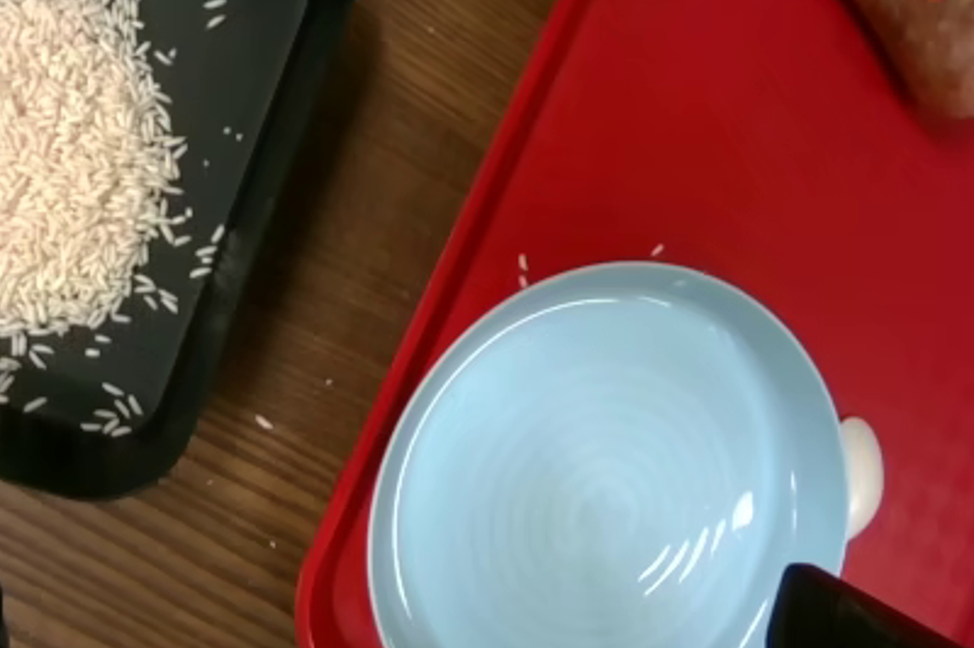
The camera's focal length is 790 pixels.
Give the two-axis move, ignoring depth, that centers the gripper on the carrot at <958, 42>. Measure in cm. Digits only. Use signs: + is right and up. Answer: (+20.1, +4.0)
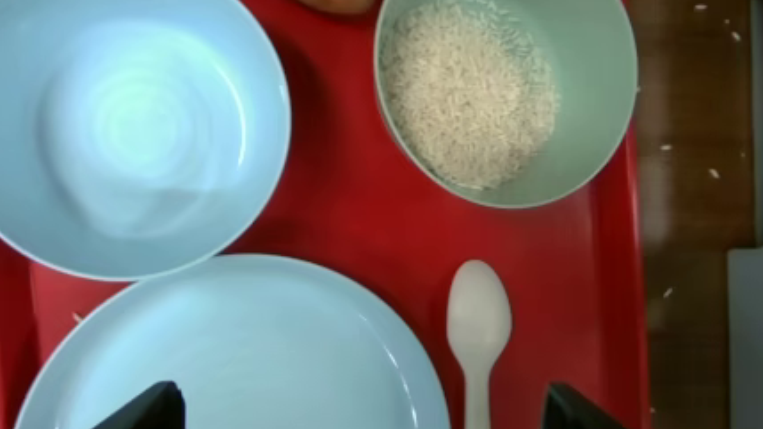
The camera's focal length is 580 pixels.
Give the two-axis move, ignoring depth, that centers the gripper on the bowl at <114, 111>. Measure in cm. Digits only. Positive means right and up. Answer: (-10.9, +0.0)
